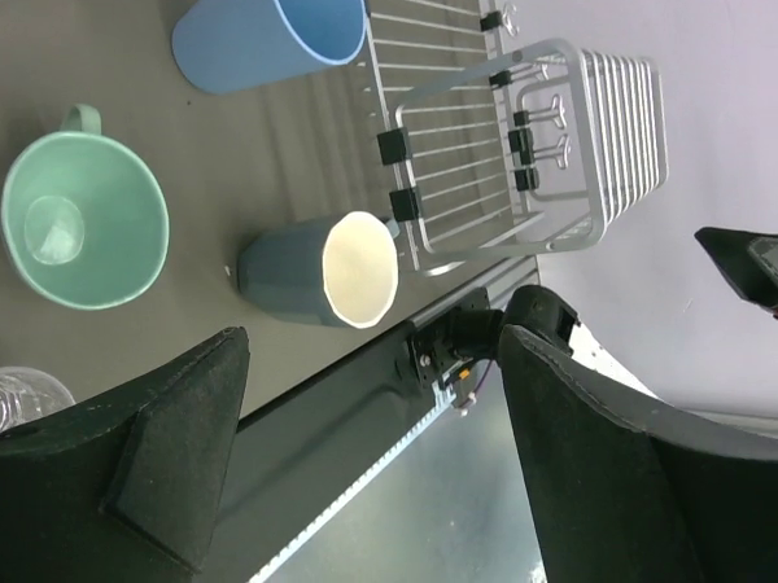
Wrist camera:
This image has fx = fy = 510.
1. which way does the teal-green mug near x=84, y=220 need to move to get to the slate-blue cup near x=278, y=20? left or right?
Right.
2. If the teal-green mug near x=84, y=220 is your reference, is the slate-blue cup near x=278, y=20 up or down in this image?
Up.
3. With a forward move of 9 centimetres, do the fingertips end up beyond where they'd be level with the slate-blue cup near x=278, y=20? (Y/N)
N.
